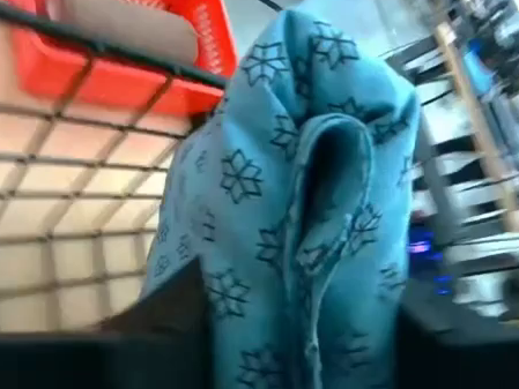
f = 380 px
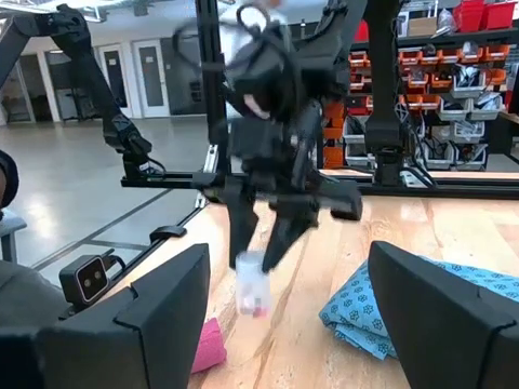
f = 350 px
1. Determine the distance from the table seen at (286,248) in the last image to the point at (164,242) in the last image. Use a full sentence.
Taking depth into account, the table seen at (286,248) in the last image and the point at (164,242) in the last image are 11.8 inches apart.
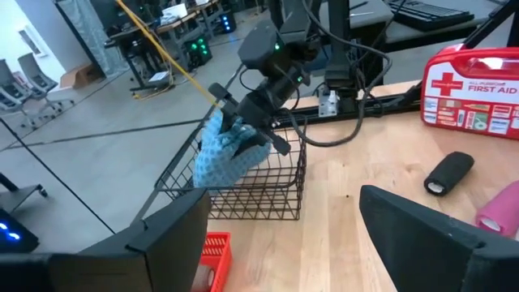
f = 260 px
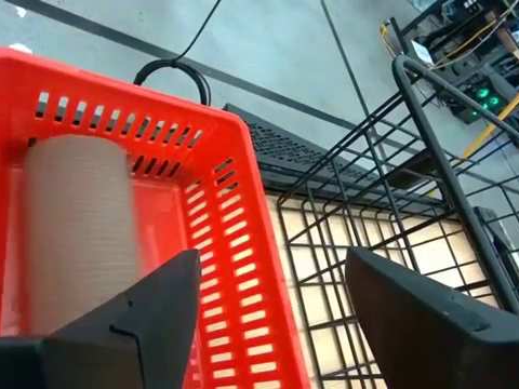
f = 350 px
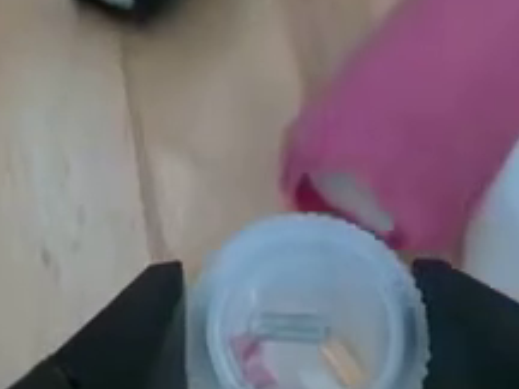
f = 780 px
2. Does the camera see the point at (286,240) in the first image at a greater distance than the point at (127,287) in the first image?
No.
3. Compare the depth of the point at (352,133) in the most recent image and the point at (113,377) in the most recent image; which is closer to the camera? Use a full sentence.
When the point at (352,133) in the most recent image and the point at (113,377) in the most recent image are compared by distance to the camera, the closer is the point at (113,377) in the most recent image.
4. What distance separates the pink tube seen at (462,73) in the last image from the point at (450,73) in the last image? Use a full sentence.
As the crow flies, the pink tube seen at (462,73) in the last image to the point at (450,73) in the last image is 0.1 inches.
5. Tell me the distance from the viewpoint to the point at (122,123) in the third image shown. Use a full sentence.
The point at (122,123) in the third image shown lies at roughly 133.4 inches from the camera.
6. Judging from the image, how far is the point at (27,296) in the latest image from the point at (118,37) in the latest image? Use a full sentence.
The distance of the point at (27,296) in the latest image from the point at (118,37) in the latest image is about 3.1 inches.
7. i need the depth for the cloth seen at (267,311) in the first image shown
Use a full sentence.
Relative to the camera, the cloth seen at (267,311) in the first image shown sits at a depth of 2.8 inches.
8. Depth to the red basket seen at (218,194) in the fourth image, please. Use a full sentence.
The red basket seen at (218,194) in the fourth image appears at a camera distance of 7.0 inches.
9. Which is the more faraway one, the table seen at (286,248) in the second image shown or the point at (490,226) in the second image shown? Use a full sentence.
Given the table seen at (286,248) in the second image shown and the point at (490,226) in the second image shown, the farther one from the lens is the point at (490,226) in the second image shown.
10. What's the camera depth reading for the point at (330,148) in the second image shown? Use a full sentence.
The point at (330,148) in the second image shown sits 108.7 inches from the camera.
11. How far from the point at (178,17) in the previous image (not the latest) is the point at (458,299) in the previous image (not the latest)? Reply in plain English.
Straight-line distance, the point at (458,299) in the previous image (not the latest) to the point at (178,17) in the previous image (not the latest): 72.3 inches.
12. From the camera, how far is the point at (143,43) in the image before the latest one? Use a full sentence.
Looking through the camera, the point at (143,43) in the image before the latest one is about 55.6 inches away.
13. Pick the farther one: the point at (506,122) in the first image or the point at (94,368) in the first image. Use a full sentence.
Of the point at (506,122) in the first image and the point at (94,368) in the first image, the one farther from the camera is the point at (506,122) in the first image.
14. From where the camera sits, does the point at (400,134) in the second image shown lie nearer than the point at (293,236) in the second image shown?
No.
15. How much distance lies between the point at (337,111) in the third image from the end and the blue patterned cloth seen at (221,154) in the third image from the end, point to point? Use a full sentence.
The estimated distance from the blue patterned cloth seen at (221,154) in the third image from the end to the point at (337,111) in the third image from the end is 16.4 inches.
